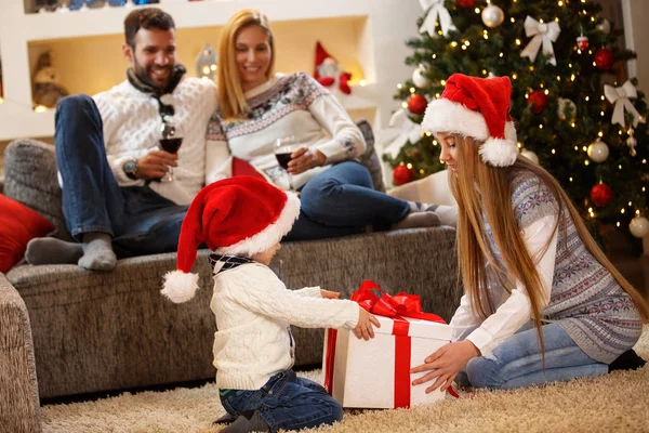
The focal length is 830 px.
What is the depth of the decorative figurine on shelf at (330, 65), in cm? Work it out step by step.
Endpoints: (314, 54), (351, 92)
True size ≈ 30.2 cm
Apparent size = sqrt((351 - 314)^2 + (92 - 54)^2) = 53 px
Depth = focal length * true size / apparent size = 830 * 30.2 / 53 = 472.9 cm
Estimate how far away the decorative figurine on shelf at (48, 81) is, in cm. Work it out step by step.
Endpoints: (48, 51), (48, 109)
True size ≈ 32.8 cm
Apparent size = 109 - 51 = 58 px
Depth = focal length * true size / apparent size = 830 * 32.8 / 58 = 469.4 cm
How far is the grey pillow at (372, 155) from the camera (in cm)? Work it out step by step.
Endpoints: (360, 119), (376, 190)
True size ≈ 28.0 cm
Apparent size = sqrt((376 - 360)^2 + (190 - 119)^2) = 73 px
Depth = focal length * true size / apparent size = 830 * 28.0 / 73 = 318.4 cm
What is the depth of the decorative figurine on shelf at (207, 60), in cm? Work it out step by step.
Endpoints: (209, 44), (203, 77)
True size ≈ 18.2 cm
Apparent size = sqrt((209 - 203)^2 + (77 - 44)^2) = 34 px
Depth = focal length * true size / apparent size = 830 * 18.2 / 34 = 444.3 cm
